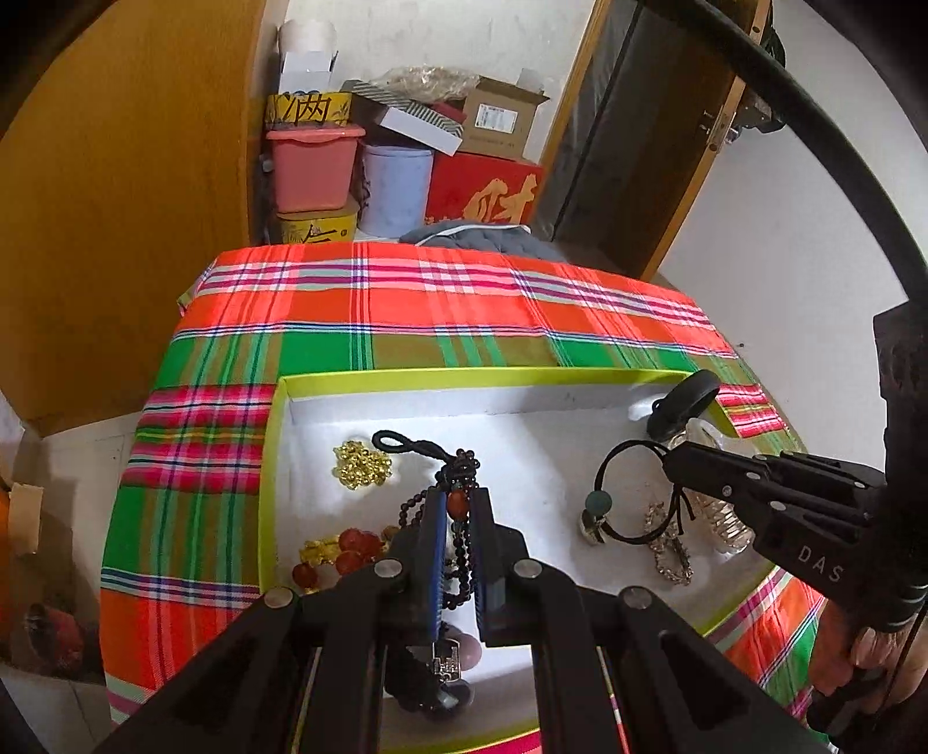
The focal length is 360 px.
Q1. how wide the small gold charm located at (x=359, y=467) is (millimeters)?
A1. 25 mm

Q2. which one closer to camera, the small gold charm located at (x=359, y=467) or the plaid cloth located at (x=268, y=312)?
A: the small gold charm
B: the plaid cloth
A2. A

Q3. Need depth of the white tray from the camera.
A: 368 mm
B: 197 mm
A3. B

